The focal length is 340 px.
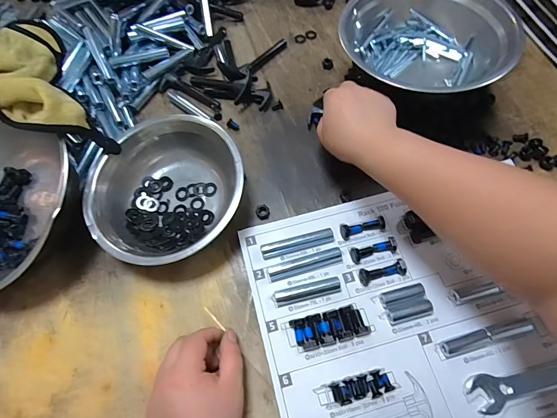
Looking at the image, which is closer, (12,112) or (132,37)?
(12,112)

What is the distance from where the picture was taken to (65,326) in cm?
38.7

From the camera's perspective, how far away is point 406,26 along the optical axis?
0.489m

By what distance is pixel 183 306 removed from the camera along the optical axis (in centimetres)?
38.9

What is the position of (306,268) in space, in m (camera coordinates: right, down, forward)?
(0.034, 0.070, 0.399)

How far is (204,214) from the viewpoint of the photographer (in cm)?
42.8

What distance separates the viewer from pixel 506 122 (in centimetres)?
48.3

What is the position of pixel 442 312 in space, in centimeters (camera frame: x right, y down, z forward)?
(18.2, 11.5, 37.2)

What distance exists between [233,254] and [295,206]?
0.330 feet

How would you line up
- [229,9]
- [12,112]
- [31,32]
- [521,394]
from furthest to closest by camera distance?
1. [229,9]
2. [31,32]
3. [12,112]
4. [521,394]

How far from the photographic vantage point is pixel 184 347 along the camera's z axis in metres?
0.329

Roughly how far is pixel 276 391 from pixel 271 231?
0.177 metres

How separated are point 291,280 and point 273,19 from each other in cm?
45.7

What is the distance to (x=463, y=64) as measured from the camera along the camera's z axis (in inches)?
18.05

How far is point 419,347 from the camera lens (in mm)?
359

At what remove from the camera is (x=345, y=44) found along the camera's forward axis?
0.410m

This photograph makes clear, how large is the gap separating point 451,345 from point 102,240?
39.7 centimetres

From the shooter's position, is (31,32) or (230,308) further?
(31,32)

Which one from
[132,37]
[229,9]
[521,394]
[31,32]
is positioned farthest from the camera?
[229,9]

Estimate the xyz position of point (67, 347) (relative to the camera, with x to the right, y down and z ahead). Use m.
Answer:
(-0.236, 0.155, 0.376)

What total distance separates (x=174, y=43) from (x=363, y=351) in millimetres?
523

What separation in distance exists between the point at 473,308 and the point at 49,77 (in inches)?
23.81

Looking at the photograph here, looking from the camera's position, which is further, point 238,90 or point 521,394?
point 238,90
